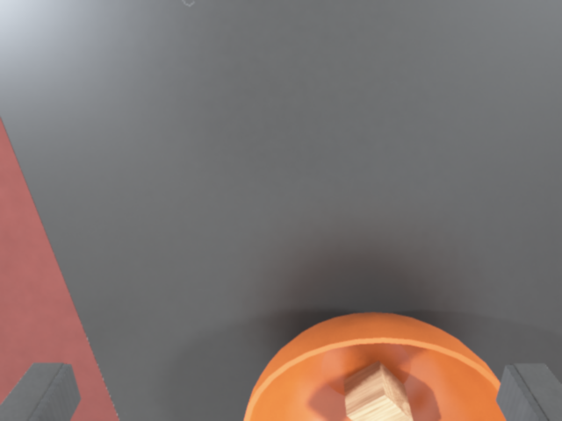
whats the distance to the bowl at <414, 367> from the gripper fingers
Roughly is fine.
8 inches

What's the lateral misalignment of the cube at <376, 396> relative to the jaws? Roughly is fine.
right by 2 inches

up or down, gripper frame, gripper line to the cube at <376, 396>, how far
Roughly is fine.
down by 5 inches

